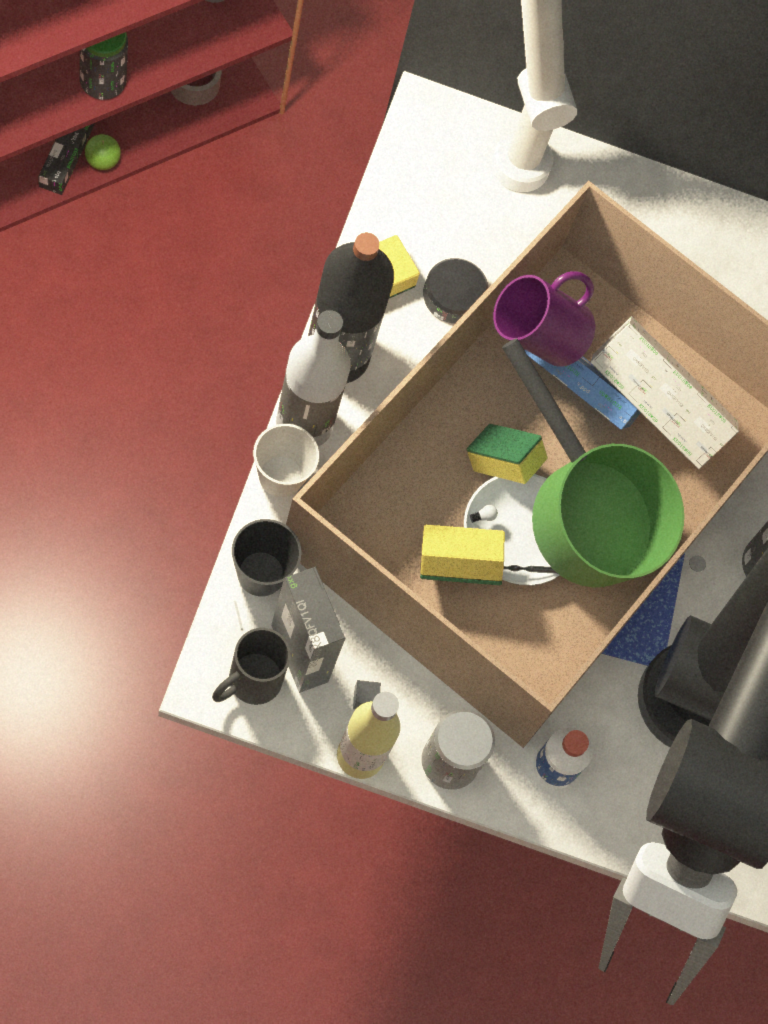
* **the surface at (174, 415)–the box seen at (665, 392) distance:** 1.20 metres
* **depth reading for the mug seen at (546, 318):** 2.65 metres
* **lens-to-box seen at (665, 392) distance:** 2.74 metres
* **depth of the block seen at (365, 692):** 2.64 metres
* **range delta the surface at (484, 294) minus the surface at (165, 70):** -0.94 metres
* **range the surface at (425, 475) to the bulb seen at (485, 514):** 0.10 metres
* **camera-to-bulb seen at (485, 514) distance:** 2.74 metres
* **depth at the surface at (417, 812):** 3.50 metres
